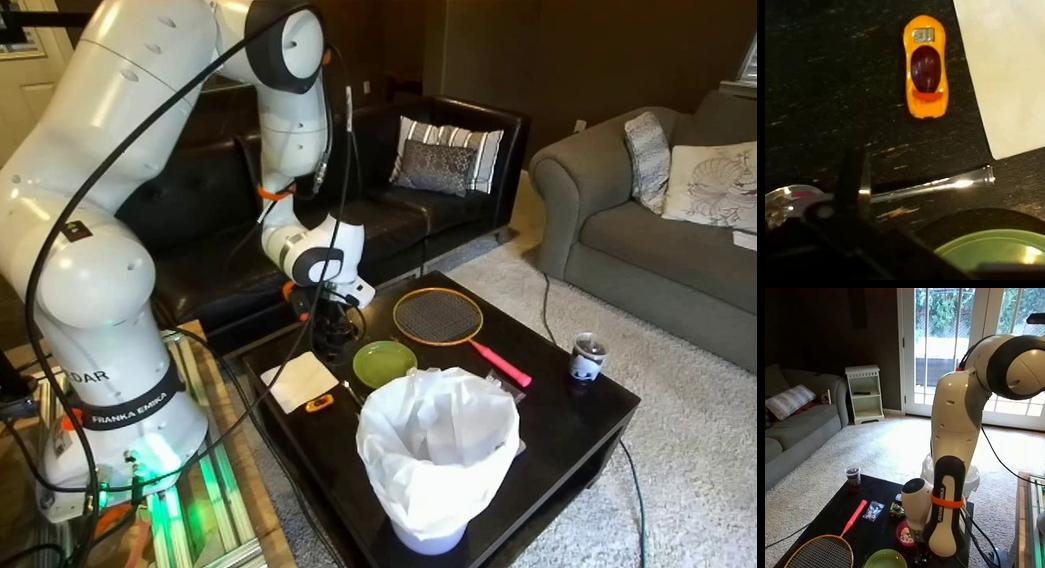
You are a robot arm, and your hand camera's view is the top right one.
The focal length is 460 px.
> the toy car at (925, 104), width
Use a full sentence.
The toy car at (925, 104) has a width of 0.029 metres.
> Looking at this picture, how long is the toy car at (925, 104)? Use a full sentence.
From one end to the other, the toy car at (925, 104) is roughly 0.074 metres.
